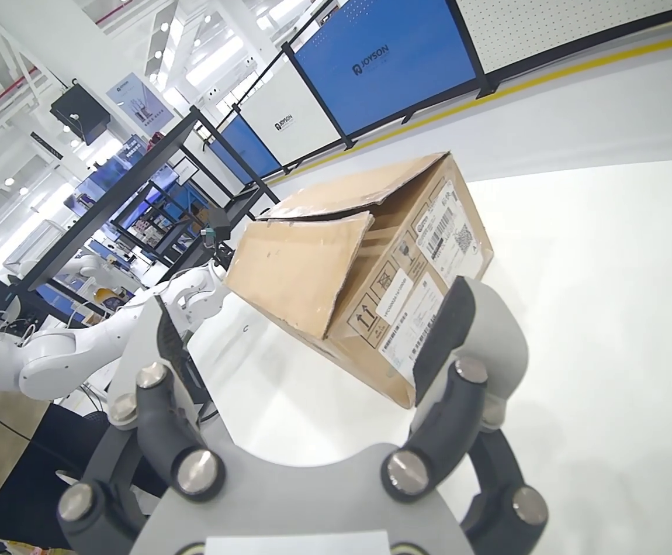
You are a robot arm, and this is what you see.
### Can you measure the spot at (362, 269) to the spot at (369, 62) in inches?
107.1 inches

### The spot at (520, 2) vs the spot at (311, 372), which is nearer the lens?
the spot at (311, 372)

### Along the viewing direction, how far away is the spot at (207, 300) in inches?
22.8 inches

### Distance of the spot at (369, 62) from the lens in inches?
90.5 inches

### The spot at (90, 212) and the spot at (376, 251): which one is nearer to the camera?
the spot at (376, 251)

